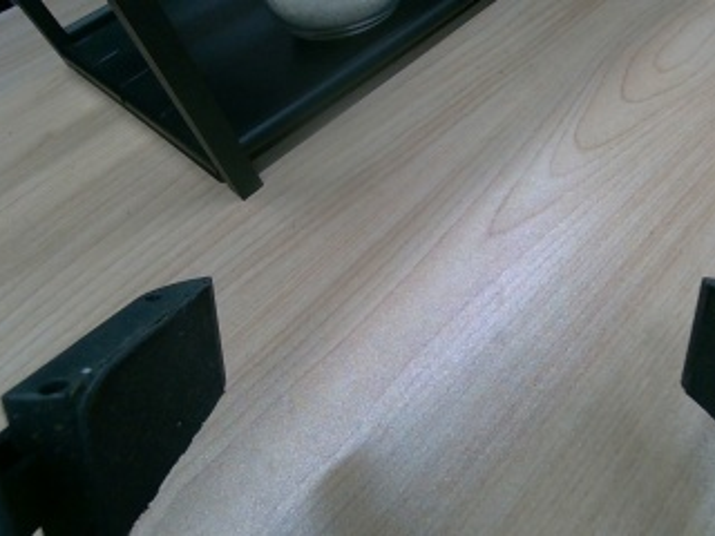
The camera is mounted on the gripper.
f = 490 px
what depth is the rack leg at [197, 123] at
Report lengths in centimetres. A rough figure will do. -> 16
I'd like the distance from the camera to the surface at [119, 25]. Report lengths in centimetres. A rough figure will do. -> 29
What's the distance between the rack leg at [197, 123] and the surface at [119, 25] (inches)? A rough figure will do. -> 7
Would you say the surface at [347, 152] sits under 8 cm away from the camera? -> No
